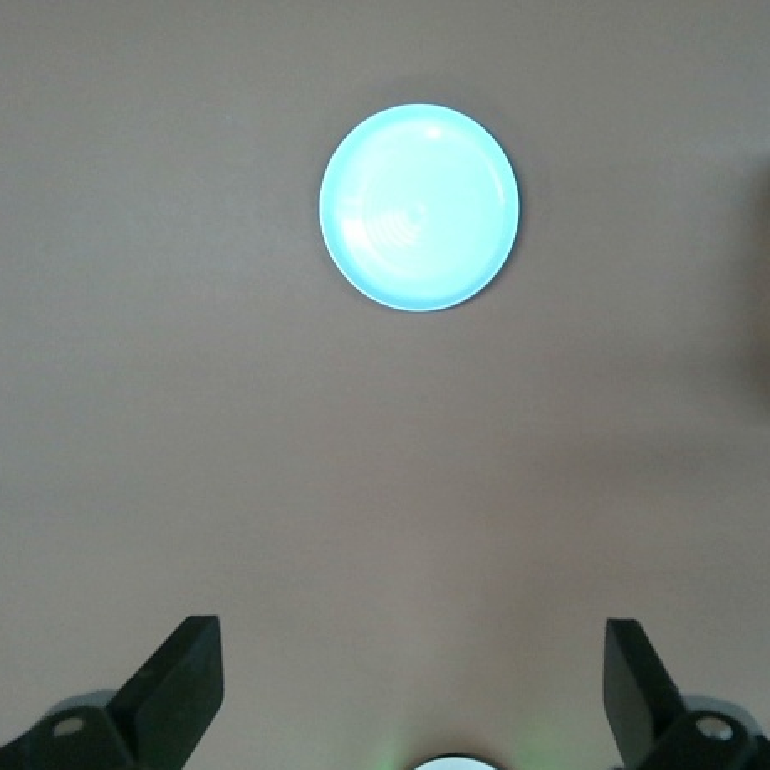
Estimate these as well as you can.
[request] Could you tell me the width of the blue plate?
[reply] 18.6 centimeters
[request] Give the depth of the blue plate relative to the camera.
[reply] 61.1 centimeters
